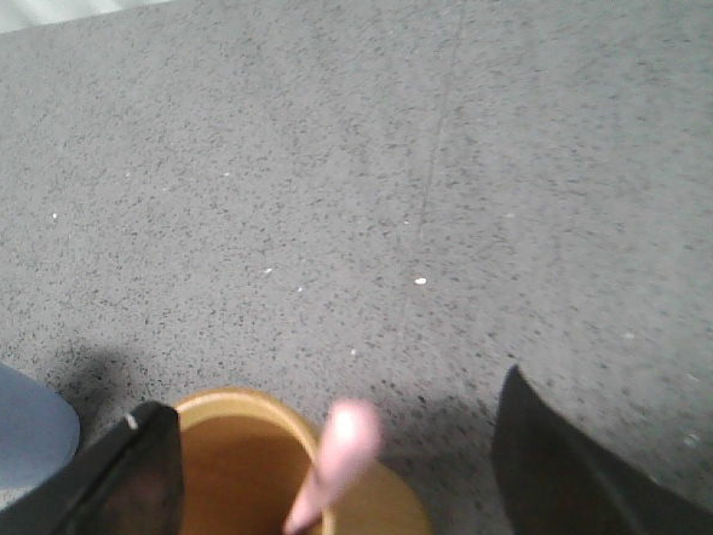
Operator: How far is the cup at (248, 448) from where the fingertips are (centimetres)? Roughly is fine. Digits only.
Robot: 12
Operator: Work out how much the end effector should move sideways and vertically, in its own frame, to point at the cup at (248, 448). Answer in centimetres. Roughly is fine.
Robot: left by 3, down by 7
